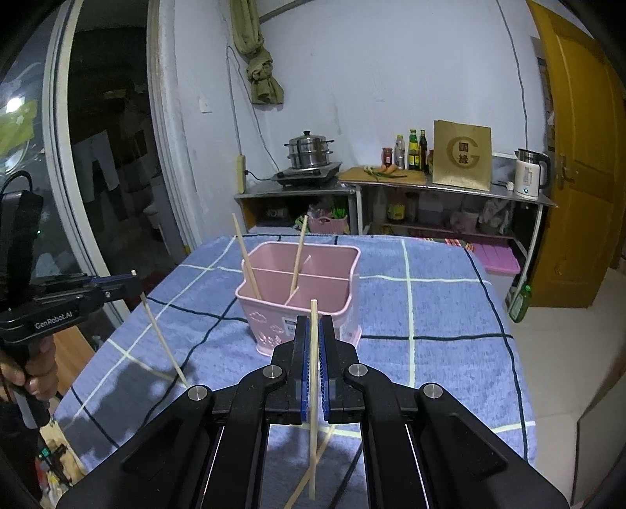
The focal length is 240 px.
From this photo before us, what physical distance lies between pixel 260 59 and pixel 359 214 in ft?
4.21

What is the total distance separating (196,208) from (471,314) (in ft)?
4.27

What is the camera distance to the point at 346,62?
3.767ft

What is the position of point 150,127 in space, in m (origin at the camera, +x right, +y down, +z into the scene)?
(-1.870, -1.573, 2.002)

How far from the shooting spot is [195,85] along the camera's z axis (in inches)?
36.47

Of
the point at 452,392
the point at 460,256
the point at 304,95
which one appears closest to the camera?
the point at 452,392

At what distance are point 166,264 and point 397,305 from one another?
2.42m

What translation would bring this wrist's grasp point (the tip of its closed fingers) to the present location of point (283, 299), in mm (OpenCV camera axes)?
(-39, 14, 196)

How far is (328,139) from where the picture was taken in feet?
4.89

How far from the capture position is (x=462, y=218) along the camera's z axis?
1260mm

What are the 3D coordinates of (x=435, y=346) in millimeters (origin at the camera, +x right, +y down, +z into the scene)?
(179, 121, 301)

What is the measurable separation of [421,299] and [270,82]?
1691mm

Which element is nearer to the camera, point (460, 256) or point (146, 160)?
point (460, 256)

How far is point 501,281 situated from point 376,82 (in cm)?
140.8

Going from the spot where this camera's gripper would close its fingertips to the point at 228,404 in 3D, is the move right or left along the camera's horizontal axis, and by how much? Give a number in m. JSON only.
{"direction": "left", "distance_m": 0.028}

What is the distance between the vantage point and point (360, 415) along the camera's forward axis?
2.56 inches

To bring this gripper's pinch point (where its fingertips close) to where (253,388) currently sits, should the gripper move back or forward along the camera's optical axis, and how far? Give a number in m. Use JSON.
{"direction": "back", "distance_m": 0.061}

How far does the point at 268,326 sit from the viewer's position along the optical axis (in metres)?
0.30

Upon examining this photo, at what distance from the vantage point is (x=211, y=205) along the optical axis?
124.9 cm

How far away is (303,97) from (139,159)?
234.4 centimetres

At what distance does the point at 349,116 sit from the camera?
135.2 cm

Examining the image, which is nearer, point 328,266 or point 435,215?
point 328,266

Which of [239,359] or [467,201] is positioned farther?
[467,201]

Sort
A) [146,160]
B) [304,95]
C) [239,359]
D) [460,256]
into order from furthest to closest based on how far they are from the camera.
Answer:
[146,160] → [304,95] → [460,256] → [239,359]

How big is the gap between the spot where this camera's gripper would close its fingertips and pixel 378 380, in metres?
0.06

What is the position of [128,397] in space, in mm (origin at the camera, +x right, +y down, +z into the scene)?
(-298, 219, 258)

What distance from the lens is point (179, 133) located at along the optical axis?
38.63 inches
